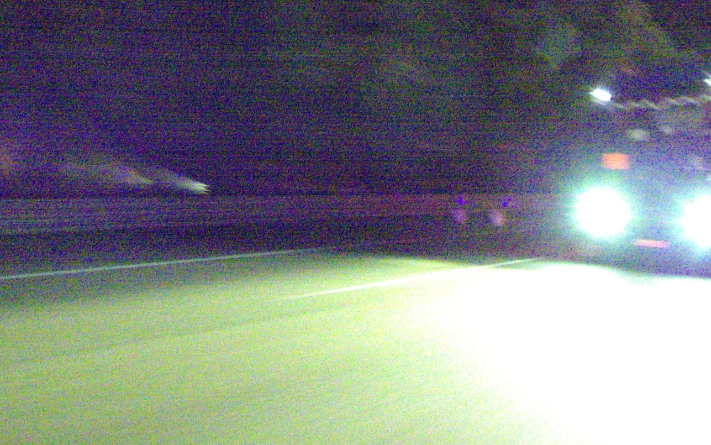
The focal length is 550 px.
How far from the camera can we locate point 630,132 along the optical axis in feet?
39.5

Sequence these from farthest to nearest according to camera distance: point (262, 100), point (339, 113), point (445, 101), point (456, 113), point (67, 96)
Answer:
1. point (456, 113)
2. point (445, 101)
3. point (339, 113)
4. point (262, 100)
5. point (67, 96)

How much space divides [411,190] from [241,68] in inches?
373

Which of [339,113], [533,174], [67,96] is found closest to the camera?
[67,96]

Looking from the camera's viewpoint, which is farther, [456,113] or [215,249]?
[456,113]

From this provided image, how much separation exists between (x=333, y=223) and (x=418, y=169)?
8347 millimetres

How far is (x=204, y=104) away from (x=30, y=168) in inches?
236

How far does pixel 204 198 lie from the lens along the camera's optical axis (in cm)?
1460

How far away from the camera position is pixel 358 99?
24063mm

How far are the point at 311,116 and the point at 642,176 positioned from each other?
1387 centimetres

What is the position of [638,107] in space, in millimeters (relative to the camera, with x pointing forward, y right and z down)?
(12011, 6029, -2370)

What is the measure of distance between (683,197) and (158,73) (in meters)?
14.5

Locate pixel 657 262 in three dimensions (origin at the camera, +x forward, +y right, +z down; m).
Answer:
(10.80, 5.65, 0.70)

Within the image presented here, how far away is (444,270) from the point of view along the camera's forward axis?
371 inches

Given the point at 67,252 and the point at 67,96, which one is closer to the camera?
the point at 67,252

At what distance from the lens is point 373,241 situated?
13.6 meters

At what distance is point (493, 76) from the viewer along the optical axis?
108 ft

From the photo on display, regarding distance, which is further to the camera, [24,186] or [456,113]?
[456,113]

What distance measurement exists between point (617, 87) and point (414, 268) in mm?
5609

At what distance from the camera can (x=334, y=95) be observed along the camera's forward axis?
22.4 meters

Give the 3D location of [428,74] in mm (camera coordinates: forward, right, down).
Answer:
(25672, 3431, -6707)

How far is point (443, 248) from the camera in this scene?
12369 mm

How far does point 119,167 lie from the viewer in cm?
1635
